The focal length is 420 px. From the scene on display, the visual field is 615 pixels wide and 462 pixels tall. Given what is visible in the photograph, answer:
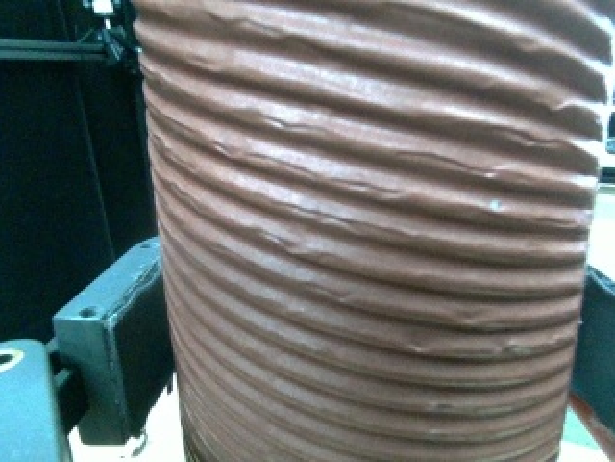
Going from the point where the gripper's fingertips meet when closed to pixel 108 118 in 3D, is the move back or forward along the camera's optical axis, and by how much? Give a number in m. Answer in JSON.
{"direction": "forward", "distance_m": 1.039}

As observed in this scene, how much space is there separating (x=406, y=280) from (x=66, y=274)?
1239 millimetres

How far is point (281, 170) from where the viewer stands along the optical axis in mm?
47

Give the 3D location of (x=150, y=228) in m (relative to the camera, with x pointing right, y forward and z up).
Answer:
(-0.497, 1.349, 0.009)

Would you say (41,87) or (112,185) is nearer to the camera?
(41,87)

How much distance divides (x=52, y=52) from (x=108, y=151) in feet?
0.902

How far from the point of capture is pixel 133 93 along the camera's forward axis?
1200 millimetres

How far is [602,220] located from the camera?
1.234 meters

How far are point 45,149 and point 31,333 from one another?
1.468 ft

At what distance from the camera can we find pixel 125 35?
108.5cm

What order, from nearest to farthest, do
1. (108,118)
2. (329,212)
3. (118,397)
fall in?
(329,212), (118,397), (108,118)

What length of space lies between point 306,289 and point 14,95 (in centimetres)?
112.4

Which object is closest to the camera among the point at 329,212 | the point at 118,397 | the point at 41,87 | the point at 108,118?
the point at 329,212

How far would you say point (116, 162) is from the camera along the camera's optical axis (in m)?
1.198

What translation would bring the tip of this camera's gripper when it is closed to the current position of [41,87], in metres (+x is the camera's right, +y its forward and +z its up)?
(-0.623, 0.865, 0.335)

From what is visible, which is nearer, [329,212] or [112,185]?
[329,212]

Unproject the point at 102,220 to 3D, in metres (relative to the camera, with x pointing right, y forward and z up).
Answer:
(-0.573, 1.191, 0.030)

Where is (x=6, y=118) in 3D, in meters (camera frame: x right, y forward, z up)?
(-0.649, 0.922, 0.243)

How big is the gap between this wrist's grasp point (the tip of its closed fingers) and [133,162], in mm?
1268

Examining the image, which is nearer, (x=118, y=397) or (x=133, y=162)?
(x=118, y=397)

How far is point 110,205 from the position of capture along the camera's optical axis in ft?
3.953

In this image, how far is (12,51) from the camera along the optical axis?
89.5 centimetres

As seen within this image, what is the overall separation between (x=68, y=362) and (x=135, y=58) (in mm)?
1237

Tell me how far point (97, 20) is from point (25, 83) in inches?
9.87

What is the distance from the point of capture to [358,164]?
0.046 meters

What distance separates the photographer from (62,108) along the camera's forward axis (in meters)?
1.035

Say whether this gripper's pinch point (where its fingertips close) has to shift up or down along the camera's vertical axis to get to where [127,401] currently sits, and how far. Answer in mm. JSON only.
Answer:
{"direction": "down", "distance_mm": 22}
